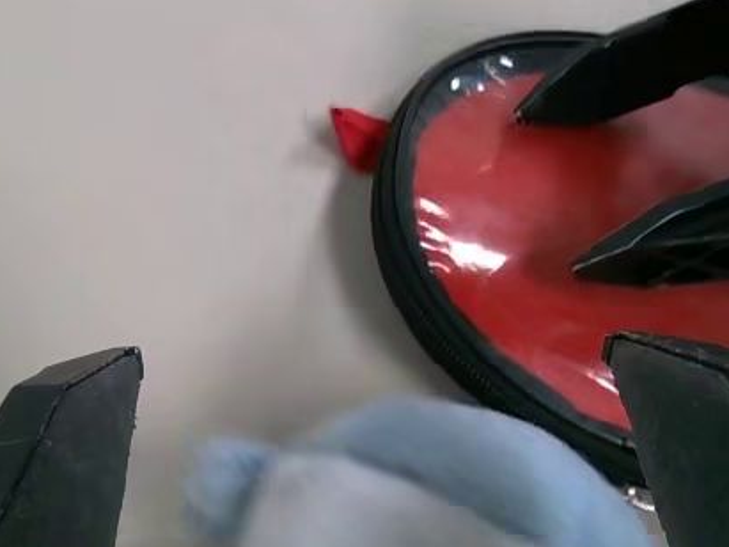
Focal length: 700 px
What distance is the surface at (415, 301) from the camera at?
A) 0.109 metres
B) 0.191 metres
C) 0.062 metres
B)
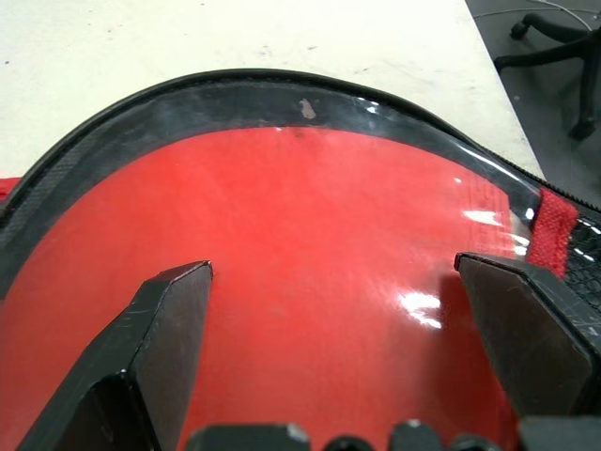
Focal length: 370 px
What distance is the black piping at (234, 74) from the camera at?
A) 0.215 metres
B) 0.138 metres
B)
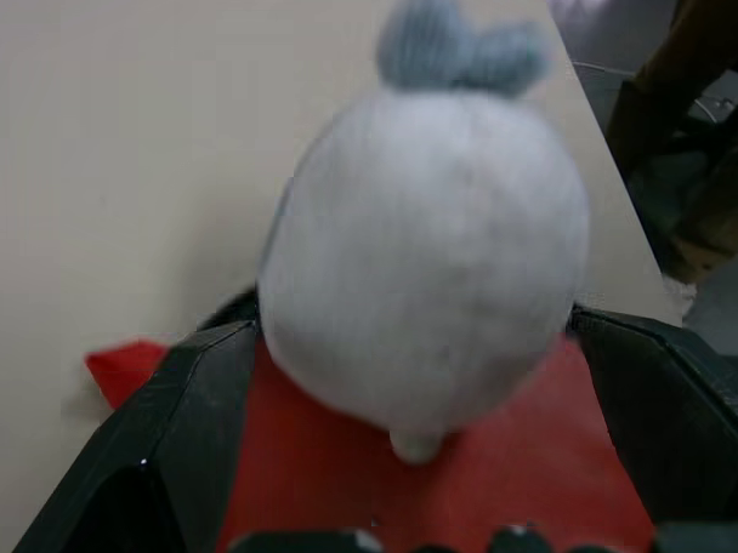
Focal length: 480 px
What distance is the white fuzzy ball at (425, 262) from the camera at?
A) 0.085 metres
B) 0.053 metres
A)
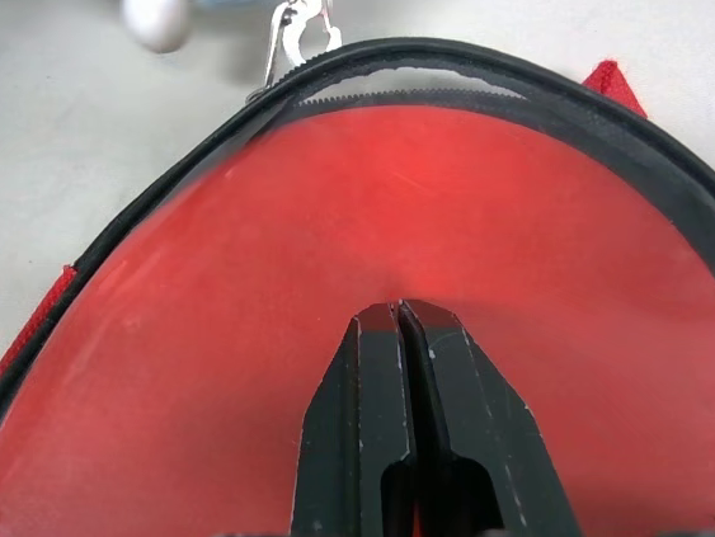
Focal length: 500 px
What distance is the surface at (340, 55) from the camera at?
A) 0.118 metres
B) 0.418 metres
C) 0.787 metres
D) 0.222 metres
A)
